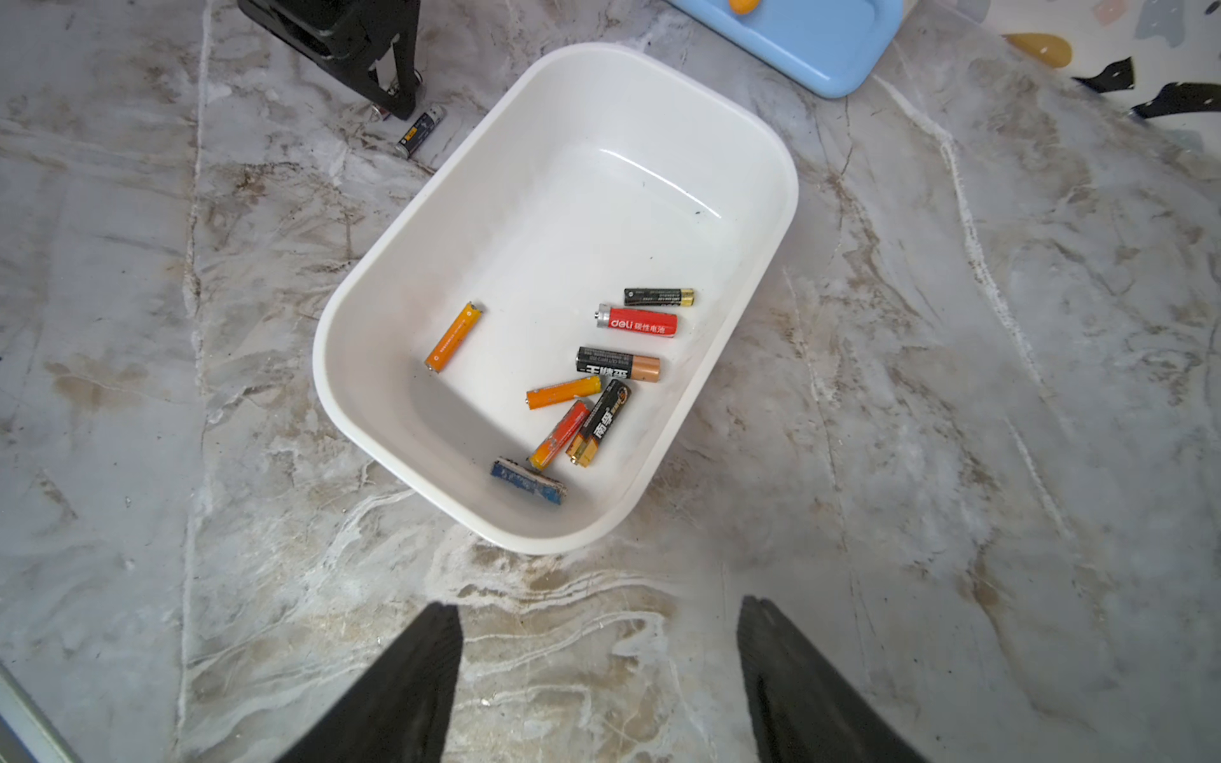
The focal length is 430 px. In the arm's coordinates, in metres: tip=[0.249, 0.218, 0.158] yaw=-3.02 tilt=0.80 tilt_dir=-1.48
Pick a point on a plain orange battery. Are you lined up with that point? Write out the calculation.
Plain orange battery: pixel (566, 430)
Going straight down, the gripper lands at: (595, 575)
Gap right in the image: about -0.018 m
Gap up in the image: about 0.071 m
Image right, in the arm's axes = (cos(yaw), sin(yaw)) = (cos(-3.02), sin(-3.02)) = (-0.993, -0.121)
Image up, in the arm's axes = (-sin(yaw), cos(yaw)) = (0.121, -0.993)
Move = gap right * image right + gap up * image up = -0.018 * (-0.993, -0.121) + 0.071 * (0.121, -0.993) = (0.026, -0.068) m
New position = tip + move = (0.249, 0.218) + (0.026, -0.068) = (0.275, 0.150) m
Distance to move = sqrt(0.026^2 + (-0.068)^2) = 0.073 m
Lined up (within 0.02 m)? 0.073 >= 0.02, so no
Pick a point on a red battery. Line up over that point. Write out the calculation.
Red battery: pixel (641, 322)
Going straight down, the gripper lands at: (595, 575)
Gap right in the image: about 0.026 m
Gap up in the image: about 0.133 m
Image right, in the arm's axes = (cos(yaw), sin(yaw)) = (cos(-3.02), sin(-3.02)) = (-0.993, -0.121)
Image up, in the arm's axes = (-sin(yaw), cos(yaw)) = (0.121, -0.993)
Move = gap right * image right + gap up * image up = 0.026 * (-0.993, -0.121) + 0.133 * (0.121, -0.993) = (-0.010, -0.135) m
New position = tip + move = (0.249, 0.218) + (-0.010, -0.135) = (0.239, 0.083) m
Distance to move = sqrt((-0.010)^2 + (-0.135)^2) = 0.135 m
Lined up before moving (within 0.02 m)? 0.135 >= 0.02, so no
